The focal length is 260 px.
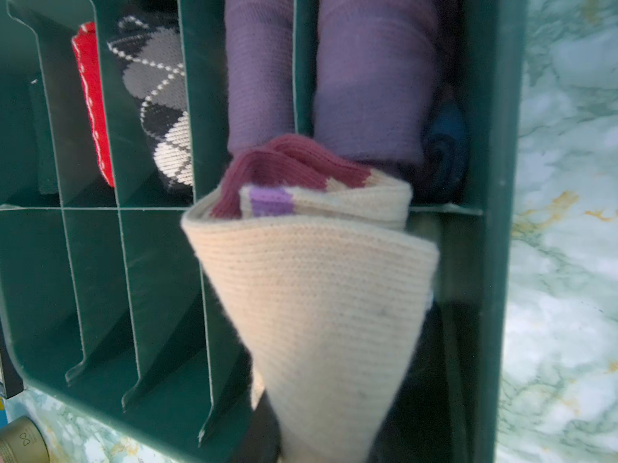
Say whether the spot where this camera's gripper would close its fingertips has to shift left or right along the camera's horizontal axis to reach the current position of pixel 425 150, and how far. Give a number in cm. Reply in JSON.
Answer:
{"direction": "right", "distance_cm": 3.9}

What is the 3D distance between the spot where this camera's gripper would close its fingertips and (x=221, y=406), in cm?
8.9

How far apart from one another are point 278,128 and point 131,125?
4.01 inches

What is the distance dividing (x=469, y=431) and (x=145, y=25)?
20.1cm

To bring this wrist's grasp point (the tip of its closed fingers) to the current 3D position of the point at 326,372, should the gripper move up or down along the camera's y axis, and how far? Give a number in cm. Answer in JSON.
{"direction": "up", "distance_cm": 1.9}

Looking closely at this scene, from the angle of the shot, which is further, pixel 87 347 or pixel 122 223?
pixel 87 347

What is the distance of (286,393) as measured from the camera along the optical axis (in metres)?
0.061

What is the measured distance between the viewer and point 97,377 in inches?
7.25

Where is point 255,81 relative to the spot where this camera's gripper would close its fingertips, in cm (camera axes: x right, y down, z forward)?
(-2.4, -10.9, 1.4)

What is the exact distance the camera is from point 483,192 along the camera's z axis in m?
0.071

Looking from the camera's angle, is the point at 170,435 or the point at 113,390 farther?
the point at 113,390

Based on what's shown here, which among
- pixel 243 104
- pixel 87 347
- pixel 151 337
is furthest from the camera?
pixel 87 347

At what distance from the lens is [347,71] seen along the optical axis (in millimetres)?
89

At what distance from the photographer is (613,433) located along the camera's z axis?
12.9 centimetres

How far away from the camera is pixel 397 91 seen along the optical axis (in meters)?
0.084

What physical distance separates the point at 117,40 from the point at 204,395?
0.610ft

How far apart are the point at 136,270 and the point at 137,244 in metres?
0.014

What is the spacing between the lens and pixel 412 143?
8.5 cm

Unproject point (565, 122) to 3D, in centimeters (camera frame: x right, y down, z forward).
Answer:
(12.1, -4.9, 11.8)

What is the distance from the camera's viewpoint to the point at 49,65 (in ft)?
0.534

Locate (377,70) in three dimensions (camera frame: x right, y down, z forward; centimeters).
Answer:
(2.3, -5.1, 8.5)

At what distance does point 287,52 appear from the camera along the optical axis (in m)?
0.107

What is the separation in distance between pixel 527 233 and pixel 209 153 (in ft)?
0.544

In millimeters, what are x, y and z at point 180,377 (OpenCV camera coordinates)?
(-86, 92, 177)

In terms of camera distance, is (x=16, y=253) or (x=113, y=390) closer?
(x=113, y=390)

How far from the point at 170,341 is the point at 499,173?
20.1cm

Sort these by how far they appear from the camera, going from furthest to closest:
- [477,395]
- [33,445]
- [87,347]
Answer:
[33,445] > [87,347] > [477,395]
